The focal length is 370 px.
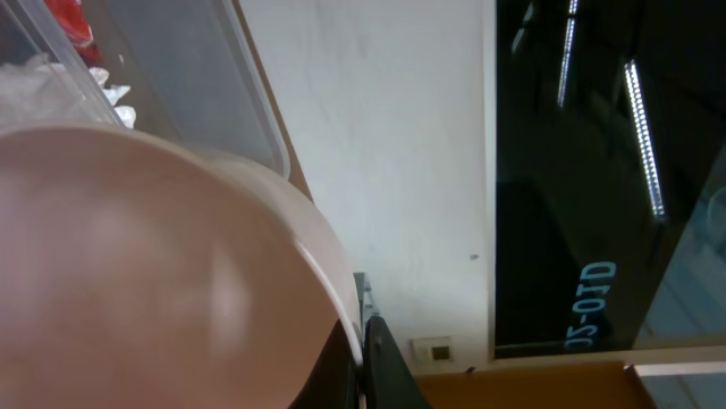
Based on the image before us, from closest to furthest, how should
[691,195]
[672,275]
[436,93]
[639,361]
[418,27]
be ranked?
[418,27] → [436,93] → [691,195] → [672,275] → [639,361]

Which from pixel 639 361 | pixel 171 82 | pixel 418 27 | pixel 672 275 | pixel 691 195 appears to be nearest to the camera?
pixel 171 82

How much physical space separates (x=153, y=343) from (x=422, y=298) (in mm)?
905

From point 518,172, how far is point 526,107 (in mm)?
137

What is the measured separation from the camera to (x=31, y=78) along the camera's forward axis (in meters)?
0.219

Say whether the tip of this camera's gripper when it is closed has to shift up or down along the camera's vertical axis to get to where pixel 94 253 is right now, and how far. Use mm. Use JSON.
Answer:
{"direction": "up", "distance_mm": 18}

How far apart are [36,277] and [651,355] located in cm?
146.5

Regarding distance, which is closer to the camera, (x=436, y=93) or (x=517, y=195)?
(x=436, y=93)

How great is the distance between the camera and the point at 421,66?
0.610m

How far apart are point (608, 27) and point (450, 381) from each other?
1056mm

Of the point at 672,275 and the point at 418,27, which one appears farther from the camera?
the point at 672,275

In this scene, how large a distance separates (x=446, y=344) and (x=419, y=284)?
0.300 m

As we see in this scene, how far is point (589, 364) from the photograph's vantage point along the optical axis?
1.168 metres

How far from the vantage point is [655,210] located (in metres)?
0.783

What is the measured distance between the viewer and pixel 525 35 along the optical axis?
0.576m

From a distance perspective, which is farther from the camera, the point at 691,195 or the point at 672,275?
the point at 672,275

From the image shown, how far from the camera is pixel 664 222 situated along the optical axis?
0.799 m

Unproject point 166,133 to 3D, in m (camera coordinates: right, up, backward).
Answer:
(-0.188, 0.068, -0.349)

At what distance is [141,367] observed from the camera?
0.130 meters

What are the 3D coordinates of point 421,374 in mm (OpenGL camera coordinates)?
(191, -561, -1220)

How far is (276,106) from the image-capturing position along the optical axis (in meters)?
0.653

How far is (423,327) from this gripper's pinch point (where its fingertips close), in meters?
1.043

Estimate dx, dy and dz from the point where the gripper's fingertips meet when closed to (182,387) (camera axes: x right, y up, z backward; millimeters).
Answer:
(-65, -32, -37)

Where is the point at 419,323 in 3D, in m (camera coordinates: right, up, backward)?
(0.159, -0.337, -1.055)

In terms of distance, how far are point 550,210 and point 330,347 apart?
825mm

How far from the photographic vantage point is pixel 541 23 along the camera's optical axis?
564mm

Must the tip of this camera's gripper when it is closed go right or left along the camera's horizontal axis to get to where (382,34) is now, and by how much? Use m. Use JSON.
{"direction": "right", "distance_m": 0.031}
